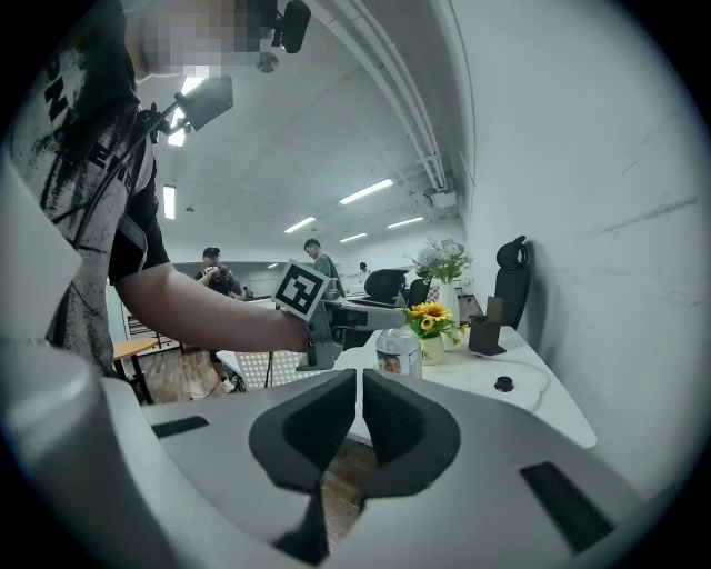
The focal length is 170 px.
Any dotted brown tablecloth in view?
no
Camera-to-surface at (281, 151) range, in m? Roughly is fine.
2.5 m
